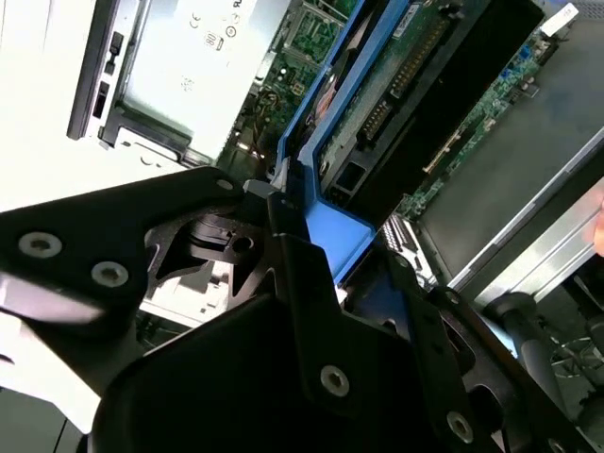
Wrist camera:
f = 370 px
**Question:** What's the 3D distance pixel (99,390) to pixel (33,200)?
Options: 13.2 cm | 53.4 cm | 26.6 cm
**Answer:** 53.4 cm

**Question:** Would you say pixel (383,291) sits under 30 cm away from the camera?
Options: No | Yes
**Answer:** Yes

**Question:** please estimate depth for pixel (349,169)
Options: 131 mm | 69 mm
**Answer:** 131 mm

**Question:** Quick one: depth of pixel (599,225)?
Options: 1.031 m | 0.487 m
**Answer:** 0.487 m

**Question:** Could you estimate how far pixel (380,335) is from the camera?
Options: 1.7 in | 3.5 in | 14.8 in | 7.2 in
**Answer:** 3.5 in

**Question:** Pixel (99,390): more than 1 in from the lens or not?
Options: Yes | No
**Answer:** Yes

